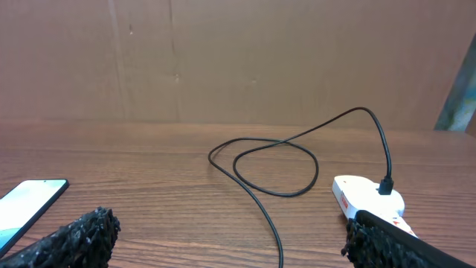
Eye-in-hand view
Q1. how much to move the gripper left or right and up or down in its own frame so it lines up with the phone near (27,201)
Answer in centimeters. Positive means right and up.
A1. -30.9, -16.6

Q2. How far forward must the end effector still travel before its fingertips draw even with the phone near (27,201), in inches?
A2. 8.0

